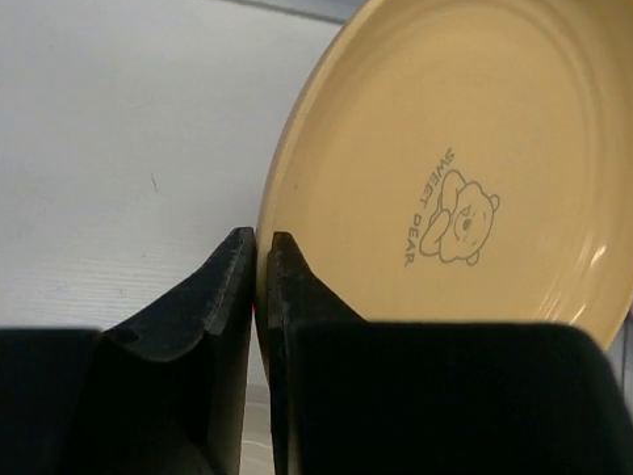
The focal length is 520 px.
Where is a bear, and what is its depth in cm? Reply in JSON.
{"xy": [458, 228], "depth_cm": 19.4}
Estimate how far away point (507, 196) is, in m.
0.202
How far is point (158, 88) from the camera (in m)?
0.445
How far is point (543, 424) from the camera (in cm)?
3.0
